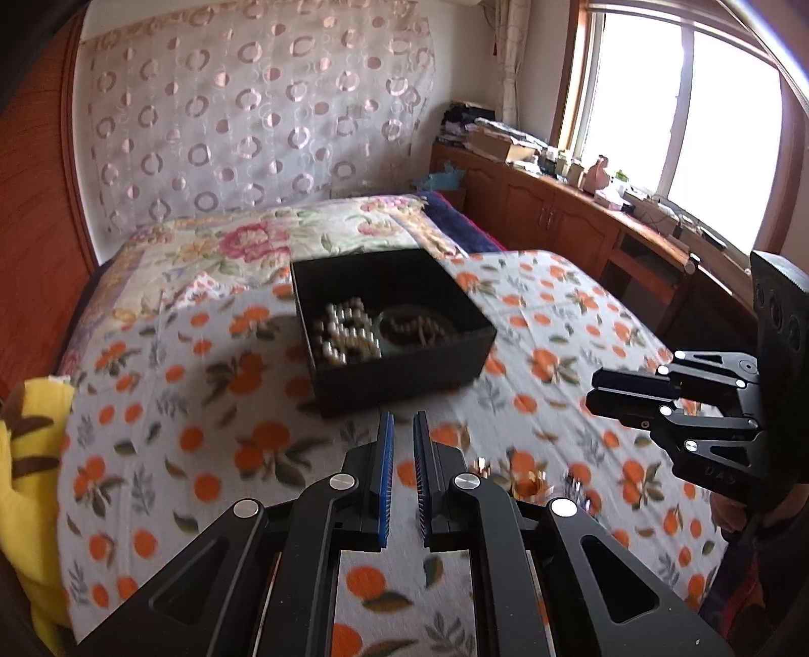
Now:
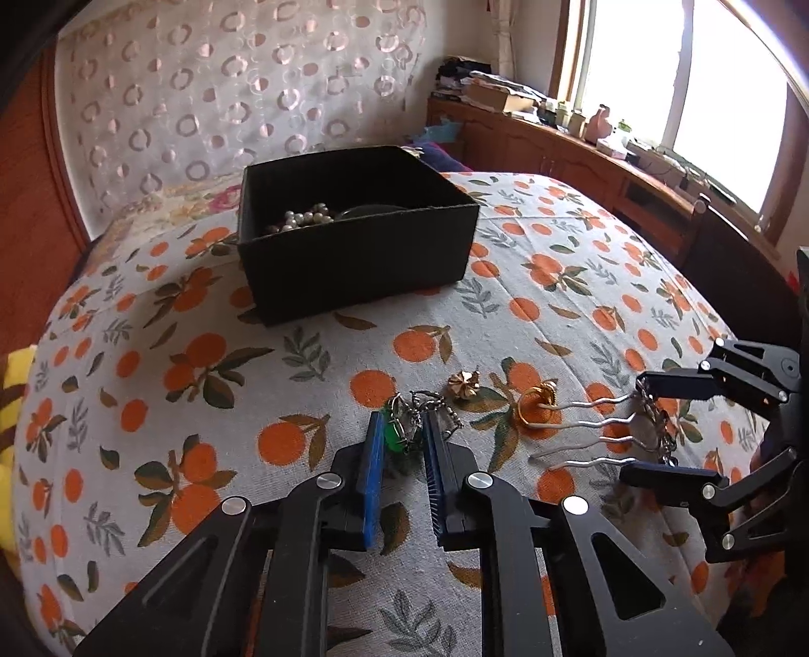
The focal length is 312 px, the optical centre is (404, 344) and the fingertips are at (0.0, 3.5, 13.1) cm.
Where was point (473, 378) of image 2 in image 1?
[486, 466]
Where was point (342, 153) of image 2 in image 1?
[376, 255]
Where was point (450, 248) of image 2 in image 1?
[472, 361]
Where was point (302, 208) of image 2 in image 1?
[341, 301]
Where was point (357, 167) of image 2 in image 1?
[389, 269]
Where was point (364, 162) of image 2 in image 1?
[395, 266]
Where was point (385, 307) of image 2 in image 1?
[418, 405]
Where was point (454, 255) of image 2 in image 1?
[474, 366]
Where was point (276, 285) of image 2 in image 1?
[339, 395]
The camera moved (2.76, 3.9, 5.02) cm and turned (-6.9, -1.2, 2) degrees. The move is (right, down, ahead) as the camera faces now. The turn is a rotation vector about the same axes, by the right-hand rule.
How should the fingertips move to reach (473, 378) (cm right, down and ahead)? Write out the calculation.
In image 1: (486, 466)
Lens distortion: too large to triangulate
Depth by eye ≈ 14.3 cm
Right of the camera = (x - centre x) * depth / focal length = (473 - 404) * 14.3 / 312 = 3.2 cm
Down from the camera = (y - centre y) * depth / focal length = (378 - 344) * 14.3 / 312 = 1.6 cm
From the fingertips = (right, down, depth) - fingertips = (3.2, 1.6, 14.3) - (0.0, 3.5, 13.1) = (3.2, -1.9, 1.2) cm
Between the fingers? no
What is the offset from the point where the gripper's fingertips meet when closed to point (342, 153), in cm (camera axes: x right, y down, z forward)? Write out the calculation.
In image 1: (376, 255)
Lens distortion: too large to triangulate
Depth by eye ≈ 21.1 cm
Right of the camera ≈ -4.9 cm
Down from the camera ≈ -15.2 cm
From the fingertips = (right, down, depth) - fingertips = (-4.9, -15.2, 21.1) - (0.0, 3.5, 13.1) = (-4.9, -18.7, 8.0) cm
Between the fingers? no
